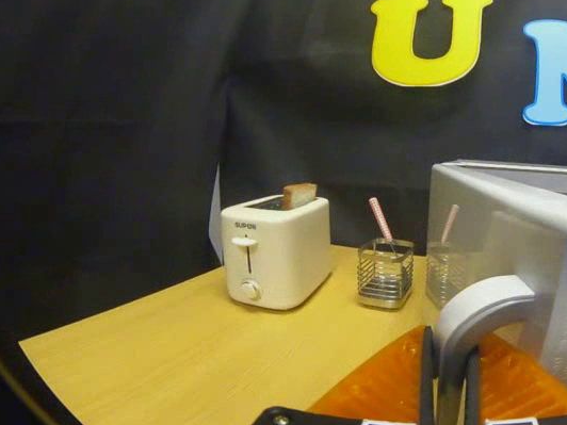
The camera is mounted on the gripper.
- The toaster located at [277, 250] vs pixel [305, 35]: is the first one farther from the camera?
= no
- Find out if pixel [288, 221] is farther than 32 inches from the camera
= no
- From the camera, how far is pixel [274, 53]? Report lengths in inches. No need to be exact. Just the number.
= 36
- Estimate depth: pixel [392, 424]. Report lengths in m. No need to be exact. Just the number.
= 0.07
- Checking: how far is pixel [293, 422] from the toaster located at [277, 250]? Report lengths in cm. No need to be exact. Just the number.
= 43
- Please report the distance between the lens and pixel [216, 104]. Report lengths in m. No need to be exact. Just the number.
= 0.99
